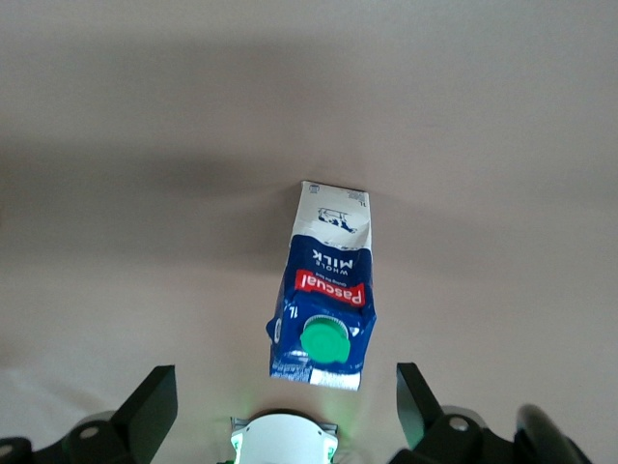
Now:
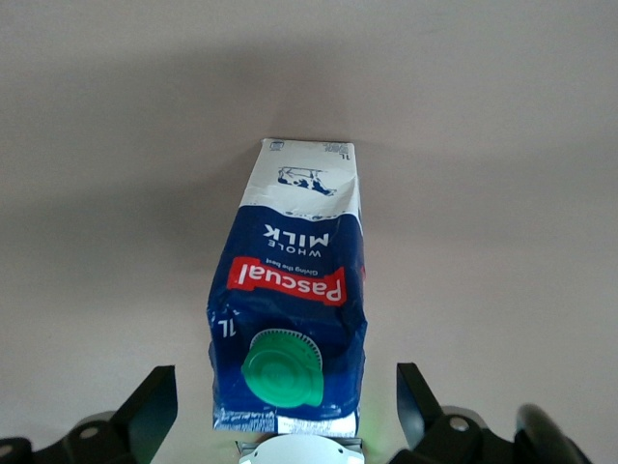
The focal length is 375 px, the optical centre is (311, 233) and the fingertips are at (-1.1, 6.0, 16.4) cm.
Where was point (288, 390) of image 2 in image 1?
[327, 352]
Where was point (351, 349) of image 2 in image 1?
[365, 332]
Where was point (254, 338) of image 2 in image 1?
[308, 320]
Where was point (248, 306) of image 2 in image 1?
[307, 301]
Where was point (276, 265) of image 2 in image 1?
[322, 277]
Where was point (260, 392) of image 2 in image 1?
[310, 352]
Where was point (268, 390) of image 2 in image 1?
[315, 351]
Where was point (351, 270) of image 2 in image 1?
[368, 285]
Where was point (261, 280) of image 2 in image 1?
[314, 286]
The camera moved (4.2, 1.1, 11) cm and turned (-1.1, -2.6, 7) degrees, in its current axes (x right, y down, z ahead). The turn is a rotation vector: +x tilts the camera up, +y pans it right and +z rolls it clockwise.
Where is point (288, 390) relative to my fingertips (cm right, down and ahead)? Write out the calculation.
In image 1: (327, 352)
Lens distortion: small
Corrected for the turn = (327, 352) rotated by (1.1, 2.6, -7) degrees = (358, 341)
Shift in x = 358 - 288 = 70 px
Pixels from centre = 358 - 311 = 47 px
Depth = (focal length * move right - pixels from centre * move ahead) / shift = (375 * 4.2 - 47 * 11) / 70 = (1575 - 517) / 70 = 1058 / 70 = 15.1 cm
Right of the camera = (x - centre x) * depth / focal length = (288 - 311) * 15.1 / 375 = -0.9 cm
Down from the camera = (y - centre y) * depth / focal length = (390 - 233) * 15.1 / 375 = 6.3 cm
From the fingertips = (right, down, depth) - fingertips = (-0.9, 6.3, 15.1) - (-1.1, 6.0, 16.4) = (0.2, 0.3, -1.3) cm
Between the fingers? yes
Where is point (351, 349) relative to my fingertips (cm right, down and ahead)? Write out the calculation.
In image 1: (365, 332)
Lens distortion: small
Corrected for the turn = (365, 332) rotated by (1.1, 2.6, -7) degrees = (393, 317)
Shift in x = 393 - 351 = 42 px
Pixels from centre = 393 - 311 = 82 px
Depth = (focal length * move right - pixels from centre * move ahead) / shift = (375 * 4.2 - 82 * 11) / 42 = (1575 - 902) / 42 = 673 / 42 = 16.0 cm
Right of the camera = (x - centre x) * depth / focal length = (351 - 311) * 16.0 / 375 = 1.7 cm
Down from the camera = (y - centre y) * depth / focal length = (349 - 233) * 16.0 / 375 = 4.9 cm
From the fingertips = (right, down, depth) - fingertips = (1.7, 4.9, 16.0) - (-1.1, 6.0, 16.4) = (2.8, -1.1, -0.4) cm
Between the fingers? maybe
